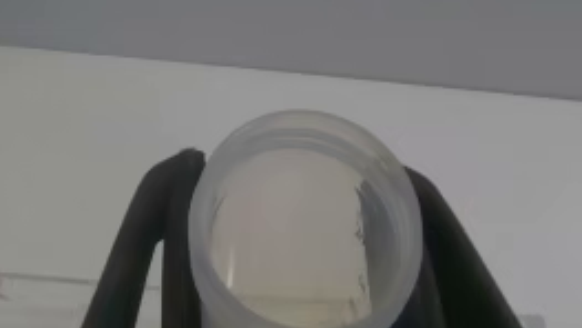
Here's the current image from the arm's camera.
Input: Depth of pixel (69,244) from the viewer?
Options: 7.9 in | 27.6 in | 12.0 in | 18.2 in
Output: 12.0 in
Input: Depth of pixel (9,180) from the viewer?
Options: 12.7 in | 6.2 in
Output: 12.7 in
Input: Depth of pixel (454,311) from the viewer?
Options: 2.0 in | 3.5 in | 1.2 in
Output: 3.5 in
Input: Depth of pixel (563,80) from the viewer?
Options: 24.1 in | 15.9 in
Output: 15.9 in
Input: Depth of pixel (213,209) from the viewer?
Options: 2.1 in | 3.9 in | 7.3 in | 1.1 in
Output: 3.9 in
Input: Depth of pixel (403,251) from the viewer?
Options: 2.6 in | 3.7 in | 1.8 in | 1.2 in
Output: 3.7 in
